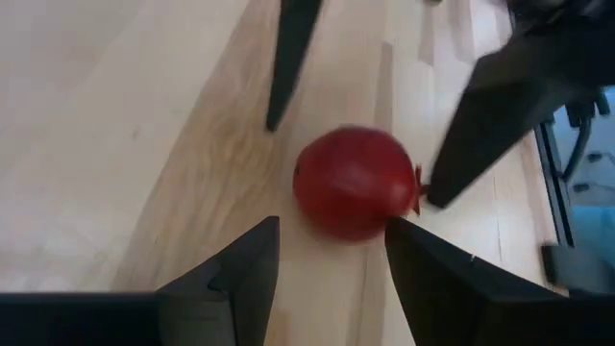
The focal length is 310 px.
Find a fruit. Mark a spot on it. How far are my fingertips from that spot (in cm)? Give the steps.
Where the fingertips would meet: pixel (338, 230), depth ≈ 11.0 cm
Fruit: pixel (355, 183), depth ≈ 10.9 cm
Ahead = object depth − fingertip depth = 10.9 − 11.0 = -0.1 cm
Right of the fingertips ≈ 0.6 cm
Down from the fingertips ≈ -1.7 cm
Straight-line distance = √(ahead² + right² + down²) = √((-0.1)² + 0.6² + (-1.7)²) = 1.8 cm
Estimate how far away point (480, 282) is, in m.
0.062
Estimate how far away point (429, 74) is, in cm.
22.1
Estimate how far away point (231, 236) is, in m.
0.125
